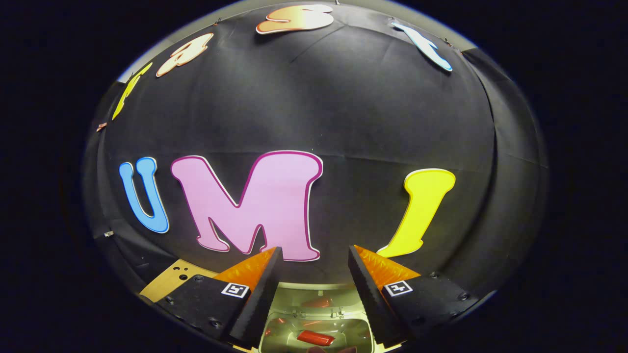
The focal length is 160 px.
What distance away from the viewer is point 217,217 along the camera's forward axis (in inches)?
11.70

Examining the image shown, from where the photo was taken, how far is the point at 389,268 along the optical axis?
3.60 inches

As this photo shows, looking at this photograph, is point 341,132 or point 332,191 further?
point 332,191

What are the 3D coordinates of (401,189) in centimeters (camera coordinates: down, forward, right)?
(1.5, 27.5, 17.0)

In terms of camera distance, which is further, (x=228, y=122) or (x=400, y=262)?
(x=400, y=262)

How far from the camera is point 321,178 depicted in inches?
10.57

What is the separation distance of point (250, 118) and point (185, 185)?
0.227 metres

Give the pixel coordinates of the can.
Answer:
[315, 337]

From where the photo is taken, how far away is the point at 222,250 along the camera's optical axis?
343 millimetres

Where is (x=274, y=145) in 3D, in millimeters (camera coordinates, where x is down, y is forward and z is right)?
(-69, 250, -65)

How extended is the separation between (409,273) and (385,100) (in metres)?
0.283

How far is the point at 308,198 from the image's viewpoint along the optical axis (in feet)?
0.923

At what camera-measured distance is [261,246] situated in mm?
329

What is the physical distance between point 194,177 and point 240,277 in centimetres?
28.4

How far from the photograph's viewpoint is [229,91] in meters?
0.215

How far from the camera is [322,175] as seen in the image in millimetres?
267

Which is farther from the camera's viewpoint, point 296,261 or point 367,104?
point 296,261

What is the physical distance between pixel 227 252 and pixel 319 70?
52.8 centimetres
